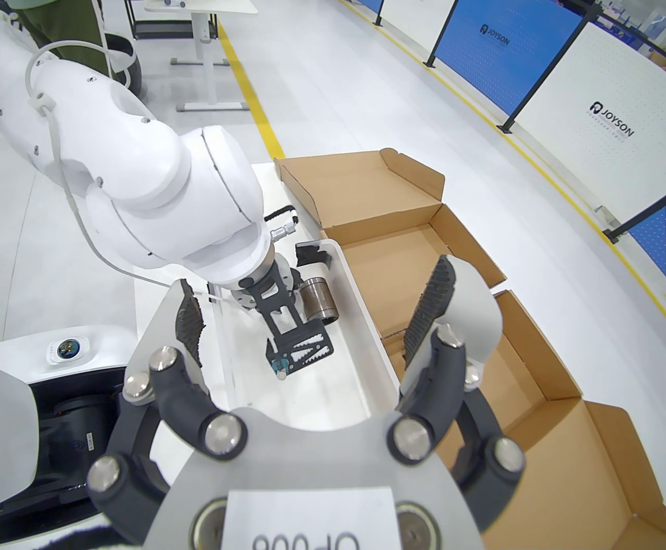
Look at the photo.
Estimate the camera's range to pixel (378,56). I need it in millimeters. Roughly is fine. Just the number.
2863
Less than 340 mm between the lens and the box @ (395,260)? Return a boolean.
false
From where the camera stands, is pixel (437,114) or the tray @ (312,391) closer?
tray @ (312,391)
Which is nearer to us in this shot, pixel (216,312) or pixel (144,224)?
pixel (144,224)
Of the two, pixel (263,119) and pixel (297,72), which one is farther back?
pixel (297,72)
Can you tell how far pixel (105,107) is from the camera in millimeters? Roughly is fine. Just the number.
131
Checking: how far is the tray @ (312,391) from the box @ (395,260) in millimeters? Roughly is fine. Just the number.
304
